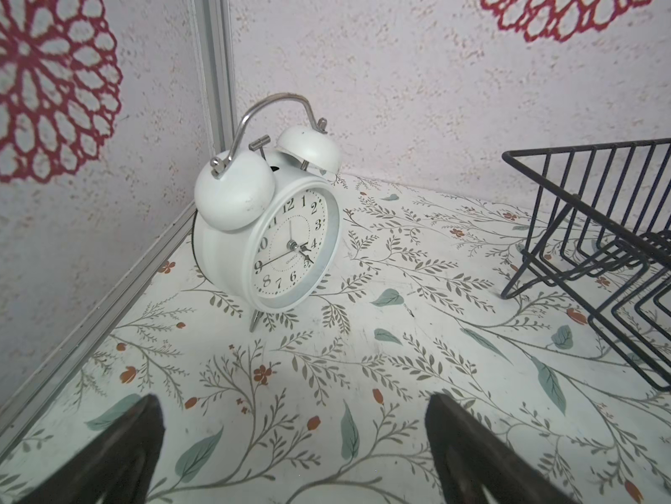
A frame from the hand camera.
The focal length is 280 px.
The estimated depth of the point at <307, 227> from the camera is 22.1 cm.
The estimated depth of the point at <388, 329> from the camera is 24.9 cm.
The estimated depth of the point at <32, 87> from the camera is 17.7 cm.
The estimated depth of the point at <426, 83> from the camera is 38.1 cm.
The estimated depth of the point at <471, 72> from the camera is 36.9 cm.
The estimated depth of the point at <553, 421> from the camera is 21.9 cm.
